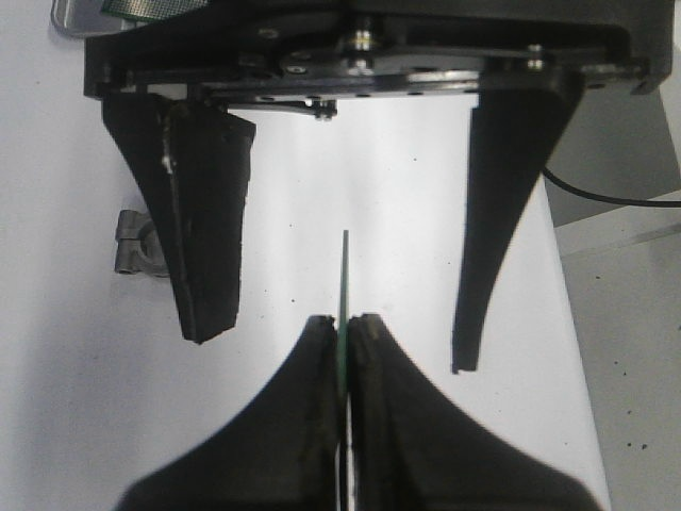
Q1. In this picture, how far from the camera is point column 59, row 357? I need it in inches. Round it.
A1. 12

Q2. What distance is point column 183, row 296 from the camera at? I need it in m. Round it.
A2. 0.14

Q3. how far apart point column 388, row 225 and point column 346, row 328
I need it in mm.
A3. 210

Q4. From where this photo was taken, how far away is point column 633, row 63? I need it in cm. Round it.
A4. 10

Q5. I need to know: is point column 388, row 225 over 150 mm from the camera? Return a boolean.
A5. true

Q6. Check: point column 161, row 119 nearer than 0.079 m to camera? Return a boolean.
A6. false

